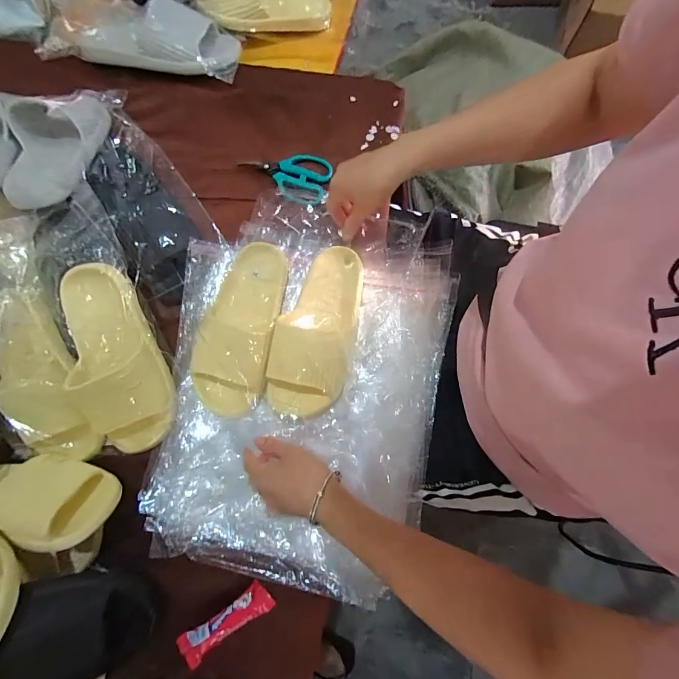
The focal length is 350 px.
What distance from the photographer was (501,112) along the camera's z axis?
327 millimetres

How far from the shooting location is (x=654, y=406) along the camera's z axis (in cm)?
17.0

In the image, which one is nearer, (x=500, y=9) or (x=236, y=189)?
(x=236, y=189)

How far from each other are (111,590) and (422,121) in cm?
123.0

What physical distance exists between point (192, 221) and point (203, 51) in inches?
12.09

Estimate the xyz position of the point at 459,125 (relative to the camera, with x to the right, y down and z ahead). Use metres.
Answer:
(0.119, -0.213, 0.343)

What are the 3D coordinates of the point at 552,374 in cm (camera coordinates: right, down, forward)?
(14.9, 2.4, 24.2)

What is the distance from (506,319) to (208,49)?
66.4 cm

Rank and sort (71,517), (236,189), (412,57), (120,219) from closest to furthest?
(71,517) → (120,219) → (236,189) → (412,57)

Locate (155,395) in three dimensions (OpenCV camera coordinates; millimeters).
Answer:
(-242, 74, 455)

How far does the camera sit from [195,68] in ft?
1.929

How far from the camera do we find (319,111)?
22.99 inches

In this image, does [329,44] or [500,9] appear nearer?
[329,44]

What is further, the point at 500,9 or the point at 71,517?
the point at 500,9

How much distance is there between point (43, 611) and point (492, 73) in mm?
1401

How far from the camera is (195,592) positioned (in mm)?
448

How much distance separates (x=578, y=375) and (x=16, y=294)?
657mm

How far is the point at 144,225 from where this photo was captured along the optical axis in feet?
1.611

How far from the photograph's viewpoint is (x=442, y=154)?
14.02 inches

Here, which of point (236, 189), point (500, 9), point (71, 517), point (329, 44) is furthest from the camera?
point (500, 9)

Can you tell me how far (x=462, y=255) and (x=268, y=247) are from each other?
0.909 ft

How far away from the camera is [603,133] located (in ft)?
1.073

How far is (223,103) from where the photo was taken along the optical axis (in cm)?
57.4
